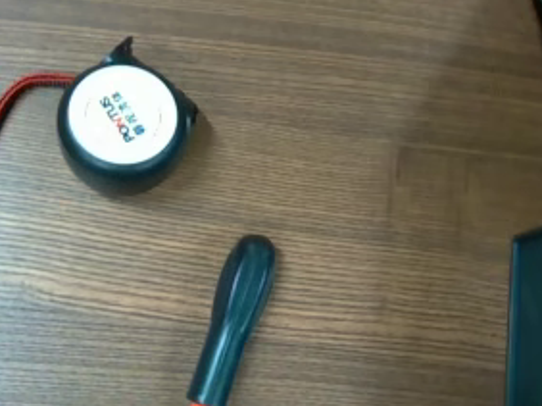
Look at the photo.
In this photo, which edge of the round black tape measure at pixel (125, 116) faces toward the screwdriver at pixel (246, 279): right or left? Right.
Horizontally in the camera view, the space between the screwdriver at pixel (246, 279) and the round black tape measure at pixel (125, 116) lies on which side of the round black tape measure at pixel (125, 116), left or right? Right.
